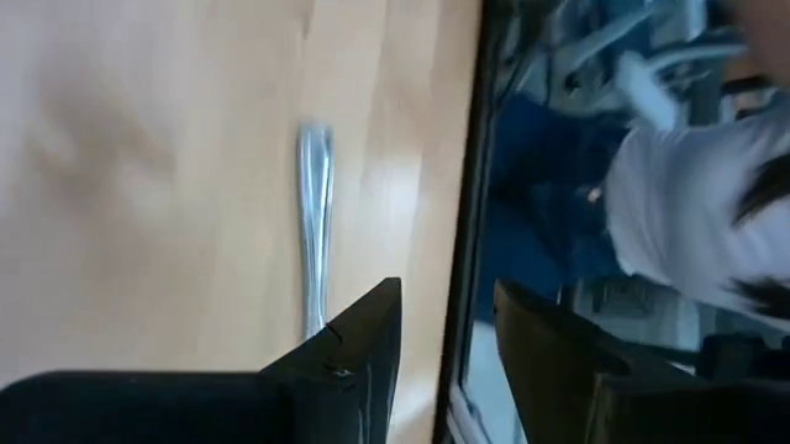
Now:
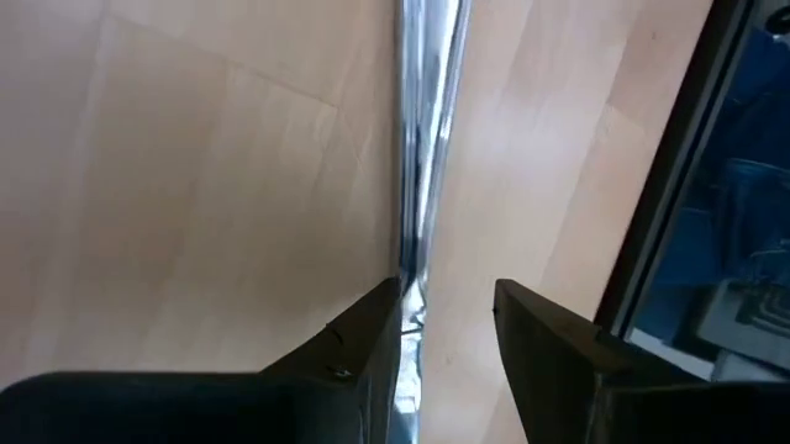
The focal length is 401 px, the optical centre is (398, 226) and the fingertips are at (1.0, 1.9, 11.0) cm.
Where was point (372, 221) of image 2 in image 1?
[289, 285]
